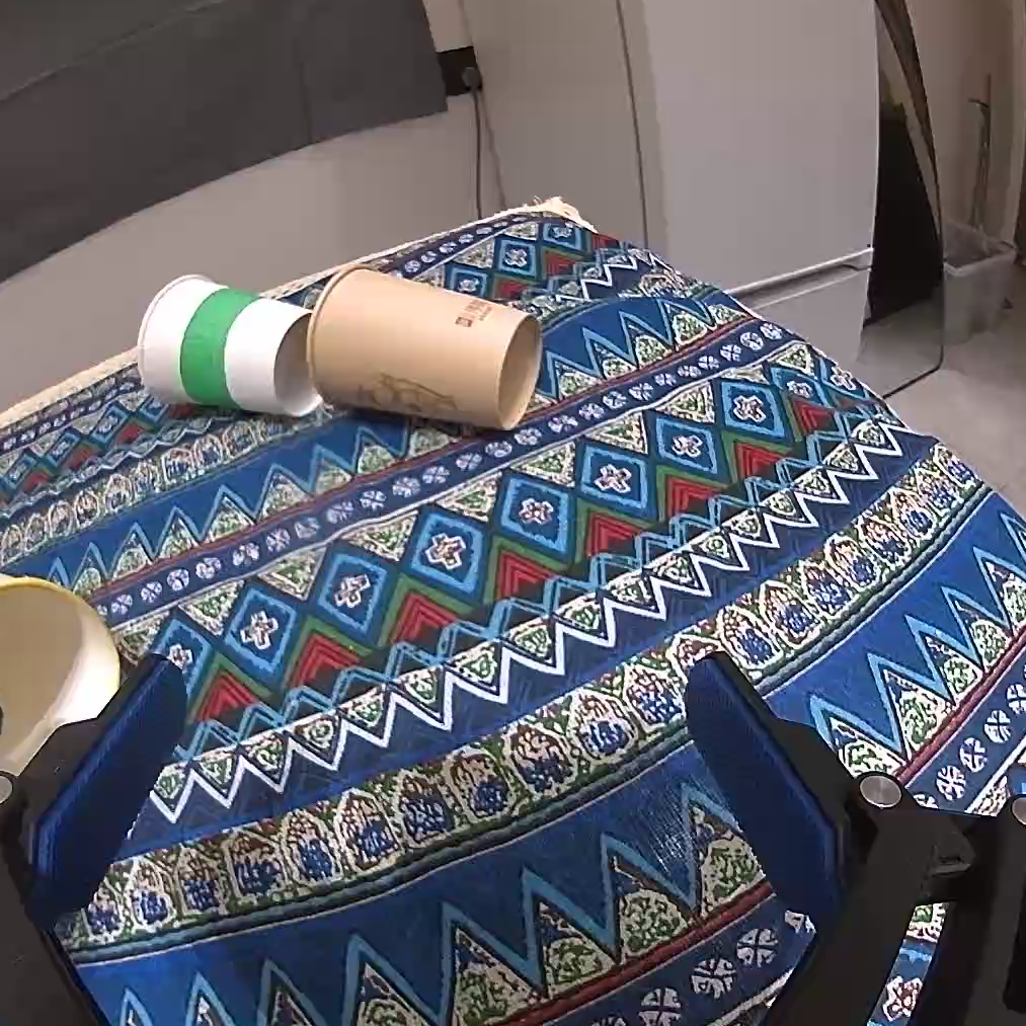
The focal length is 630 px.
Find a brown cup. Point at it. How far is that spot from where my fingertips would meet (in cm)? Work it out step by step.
Where the fingertips would meet: at (432, 657), depth ≈ 12.9 cm
Brown cup: at (392, 342), depth ≈ 25.2 cm
Ahead = object depth − fingertip depth = 25.2 − 12.9 = 12.3 cm
Right of the fingertips ≈ -1.5 cm
Down from the fingertips ≈ -9.5 cm
Straight-line distance = √(ahead² + right² + down²) = √(12.3² + (-1.5)² + (-9.5)²) = 15.6 cm
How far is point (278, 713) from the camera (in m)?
0.189
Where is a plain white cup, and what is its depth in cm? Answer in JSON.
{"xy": [26, 640], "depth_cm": 17.7}
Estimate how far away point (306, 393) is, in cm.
30.6
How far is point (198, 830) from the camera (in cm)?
15.9
